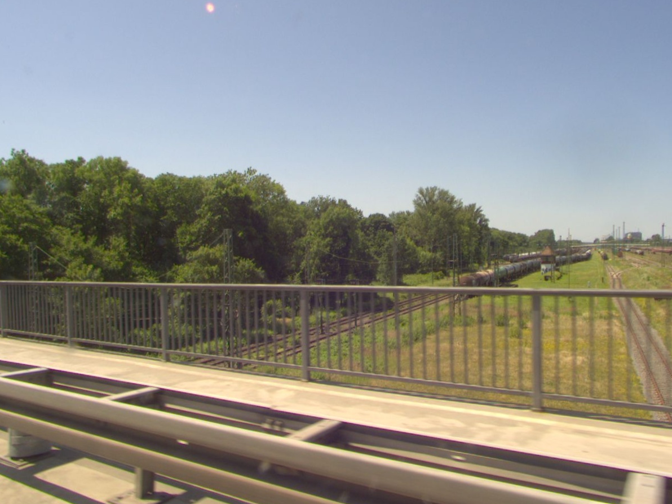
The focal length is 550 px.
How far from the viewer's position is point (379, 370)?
44025mm

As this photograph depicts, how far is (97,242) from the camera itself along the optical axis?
78.3 metres

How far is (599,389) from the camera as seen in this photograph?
120 ft

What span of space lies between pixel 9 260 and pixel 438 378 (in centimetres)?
4391

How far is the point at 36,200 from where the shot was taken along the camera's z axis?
66642 mm

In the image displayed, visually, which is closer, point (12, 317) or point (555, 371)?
point (12, 317)

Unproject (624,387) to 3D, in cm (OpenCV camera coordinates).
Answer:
(1982, 898, 3741)

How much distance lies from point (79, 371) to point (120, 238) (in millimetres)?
74794

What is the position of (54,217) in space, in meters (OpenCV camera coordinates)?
(-38.24, -4.46, 76.42)

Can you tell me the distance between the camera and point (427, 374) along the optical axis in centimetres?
4304

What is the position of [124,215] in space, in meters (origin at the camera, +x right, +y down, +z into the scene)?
(-30.16, -4.92, 80.11)

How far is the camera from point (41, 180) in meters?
76.4

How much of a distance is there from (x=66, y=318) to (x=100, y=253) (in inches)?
2453

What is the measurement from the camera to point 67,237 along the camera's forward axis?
64.5 meters

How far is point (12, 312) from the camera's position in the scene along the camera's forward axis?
32.6 ft

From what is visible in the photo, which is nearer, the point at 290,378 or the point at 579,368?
the point at 290,378

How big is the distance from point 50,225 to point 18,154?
14.7 metres

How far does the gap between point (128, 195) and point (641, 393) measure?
216 feet

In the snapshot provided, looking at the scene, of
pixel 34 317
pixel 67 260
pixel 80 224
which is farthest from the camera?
pixel 80 224

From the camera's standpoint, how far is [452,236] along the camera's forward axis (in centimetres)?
7042

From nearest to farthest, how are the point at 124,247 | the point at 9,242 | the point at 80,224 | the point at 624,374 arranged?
the point at 624,374 < the point at 9,242 < the point at 124,247 < the point at 80,224

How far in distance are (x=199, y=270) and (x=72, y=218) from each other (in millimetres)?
24644

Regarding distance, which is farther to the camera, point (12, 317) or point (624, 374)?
point (624, 374)
